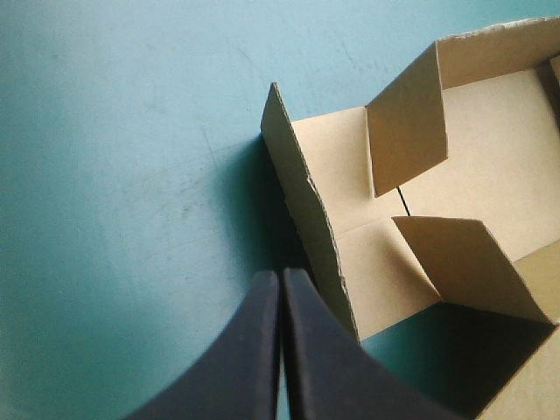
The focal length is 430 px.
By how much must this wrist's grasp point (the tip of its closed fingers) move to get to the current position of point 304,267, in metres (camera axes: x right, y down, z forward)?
(0.020, 0.029, 0.213)

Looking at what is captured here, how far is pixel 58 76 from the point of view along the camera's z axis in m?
0.310

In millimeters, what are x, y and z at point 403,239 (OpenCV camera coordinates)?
(107, 43, 365)

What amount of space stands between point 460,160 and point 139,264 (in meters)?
0.291

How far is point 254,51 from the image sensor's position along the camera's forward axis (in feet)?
1.225

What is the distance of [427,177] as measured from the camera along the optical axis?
0.384m

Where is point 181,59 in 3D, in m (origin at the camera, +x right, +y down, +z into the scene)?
(-0.076, -0.103, 0.347)

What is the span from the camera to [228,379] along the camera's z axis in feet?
0.226

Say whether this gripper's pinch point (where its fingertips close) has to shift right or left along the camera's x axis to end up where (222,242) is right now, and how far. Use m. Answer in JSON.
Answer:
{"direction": "left", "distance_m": 0.041}

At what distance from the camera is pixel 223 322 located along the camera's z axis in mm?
301

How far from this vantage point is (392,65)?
1.389 ft

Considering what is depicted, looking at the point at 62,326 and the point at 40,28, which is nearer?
the point at 62,326

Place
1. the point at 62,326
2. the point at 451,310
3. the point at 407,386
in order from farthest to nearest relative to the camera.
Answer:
1. the point at 451,310
2. the point at 62,326
3. the point at 407,386

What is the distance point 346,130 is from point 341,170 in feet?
0.123

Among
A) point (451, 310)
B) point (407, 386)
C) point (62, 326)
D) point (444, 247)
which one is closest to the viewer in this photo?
point (407, 386)

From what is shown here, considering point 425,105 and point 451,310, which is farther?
point 451,310

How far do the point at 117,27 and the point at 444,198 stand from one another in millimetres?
306

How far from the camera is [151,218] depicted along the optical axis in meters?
0.304

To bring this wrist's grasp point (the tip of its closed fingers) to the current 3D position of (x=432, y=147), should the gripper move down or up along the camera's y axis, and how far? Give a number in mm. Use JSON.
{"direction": "up", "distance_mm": 59}

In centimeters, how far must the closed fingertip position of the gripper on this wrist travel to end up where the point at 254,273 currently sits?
20.1

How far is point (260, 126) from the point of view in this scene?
1.165ft

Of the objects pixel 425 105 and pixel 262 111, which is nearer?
pixel 425 105

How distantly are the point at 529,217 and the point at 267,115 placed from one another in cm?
27.8

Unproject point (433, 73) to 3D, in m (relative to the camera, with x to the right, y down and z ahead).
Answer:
(0.103, -0.075, 0.285)

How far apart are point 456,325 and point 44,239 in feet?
1.052

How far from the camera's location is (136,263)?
0.960 feet
